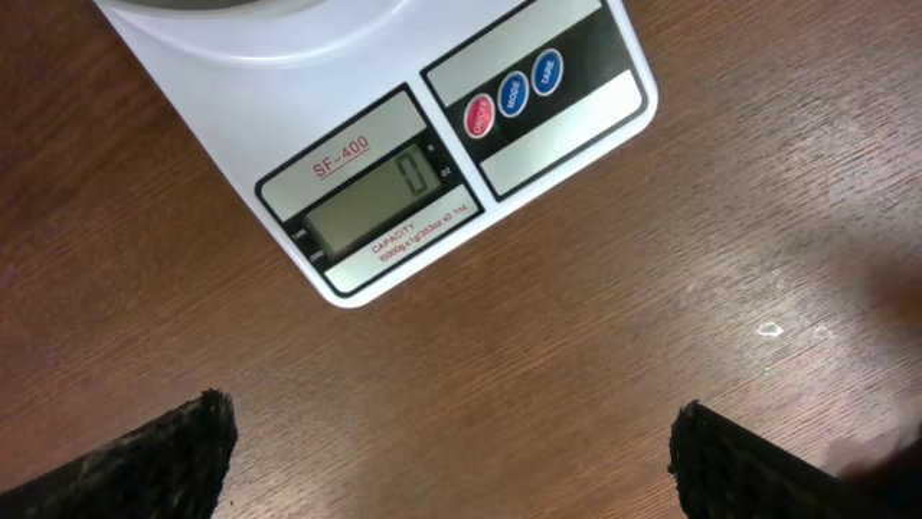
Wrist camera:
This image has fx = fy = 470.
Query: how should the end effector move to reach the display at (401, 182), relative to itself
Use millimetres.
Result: 22 millimeters left; 21 millimeters up; 101 millimeters forward
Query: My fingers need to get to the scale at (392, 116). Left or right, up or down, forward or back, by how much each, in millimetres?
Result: 24 millimeters left; 45 millimeters up; 103 millimeters forward
